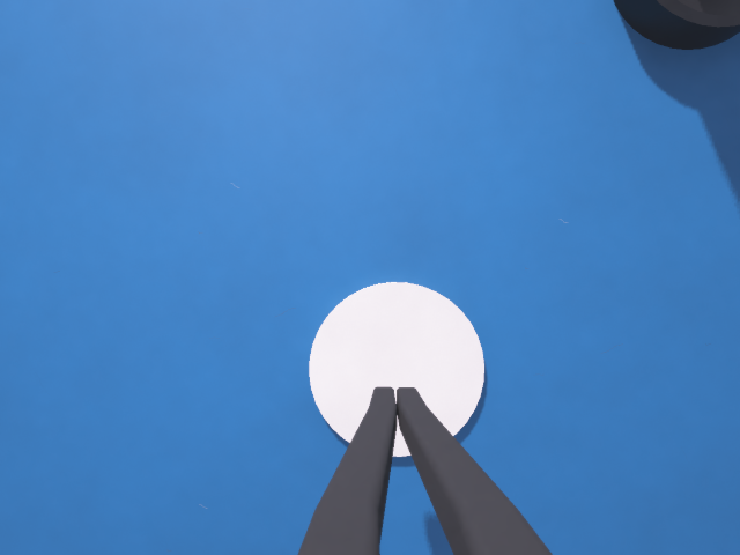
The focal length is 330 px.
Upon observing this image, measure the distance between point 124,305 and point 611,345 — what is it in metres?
0.273

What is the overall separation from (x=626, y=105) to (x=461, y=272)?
12.7 cm

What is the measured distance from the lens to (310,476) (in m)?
0.189

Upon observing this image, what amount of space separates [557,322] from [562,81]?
132 millimetres

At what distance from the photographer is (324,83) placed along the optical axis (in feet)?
0.601

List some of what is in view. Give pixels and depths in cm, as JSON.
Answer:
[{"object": "coaster", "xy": [396, 355], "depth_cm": 18.2}]

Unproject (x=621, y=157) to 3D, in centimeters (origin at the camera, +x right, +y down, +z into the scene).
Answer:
(13.8, -6.6, 18.2)

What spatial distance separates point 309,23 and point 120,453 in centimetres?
26.4

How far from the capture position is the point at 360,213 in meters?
0.185

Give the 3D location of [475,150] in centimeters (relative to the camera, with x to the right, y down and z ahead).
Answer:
(5.8, -7.0, 18.3)

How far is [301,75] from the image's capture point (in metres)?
0.183

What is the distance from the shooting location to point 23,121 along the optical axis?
18.6 centimetres

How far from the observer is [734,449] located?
0.607 ft

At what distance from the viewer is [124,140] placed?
0.185 meters

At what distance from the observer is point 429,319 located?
0.596 feet
